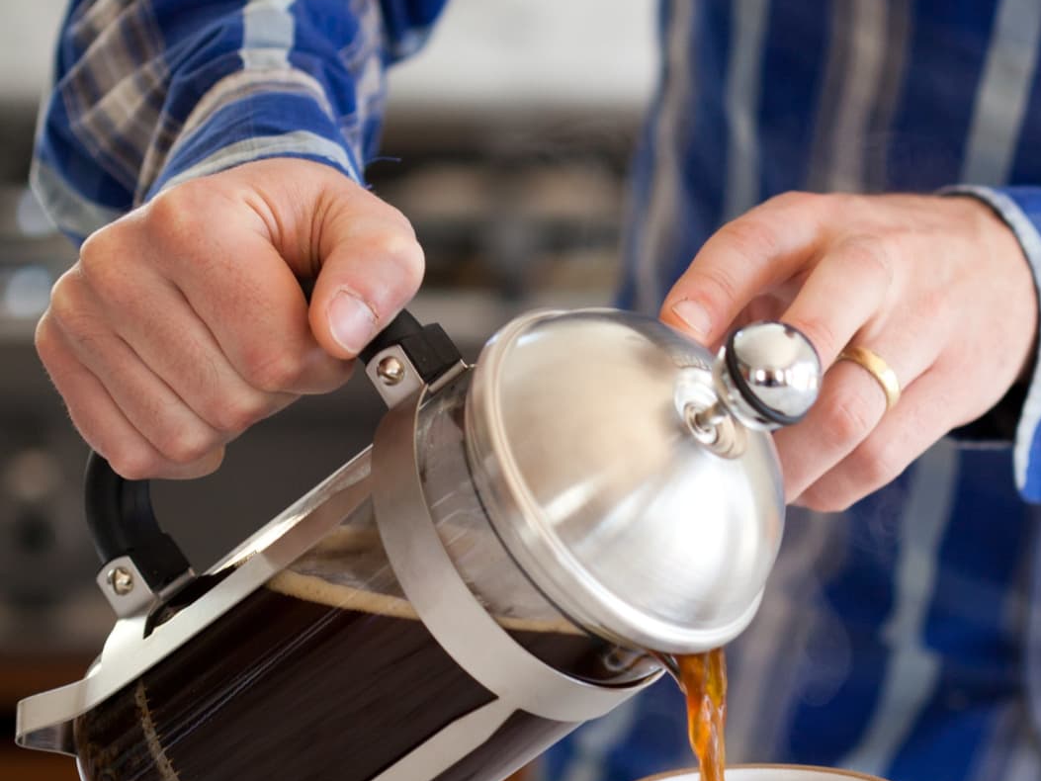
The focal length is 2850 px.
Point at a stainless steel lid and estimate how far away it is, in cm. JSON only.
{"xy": [638, 468], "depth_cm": 75.7}
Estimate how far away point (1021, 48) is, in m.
1.17
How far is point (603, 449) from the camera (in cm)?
75.7
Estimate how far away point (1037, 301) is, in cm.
95.9
